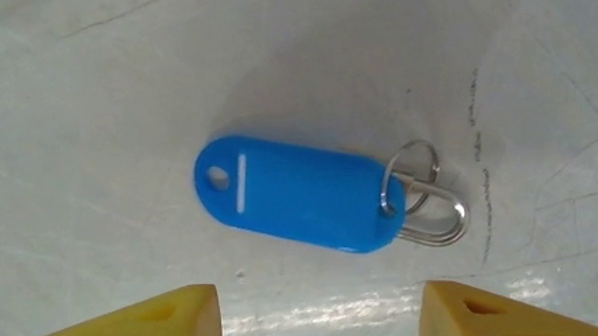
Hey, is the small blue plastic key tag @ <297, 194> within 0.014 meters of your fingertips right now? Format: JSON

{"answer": false}

